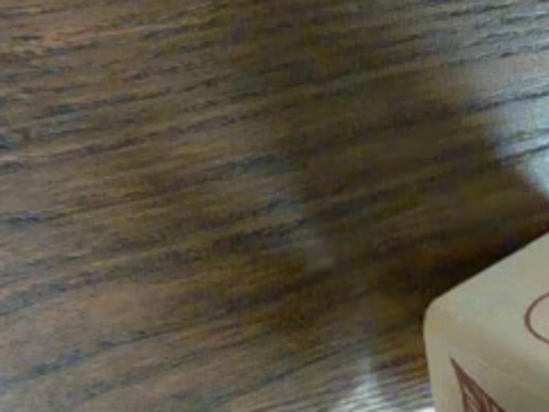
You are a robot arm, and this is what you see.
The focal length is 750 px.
Please report the distance between the lens and pixel (x=245, y=149).
89 mm
Please report the distance between the lens and pixel (x=289, y=278).
96 mm
Please report the distance between the lens and pixel (x=236, y=257).
94 mm
Please report the distance between the lens and pixel (x=360, y=385).
103 mm
Please report the distance between the lens and pixel (x=158, y=326).
94 mm
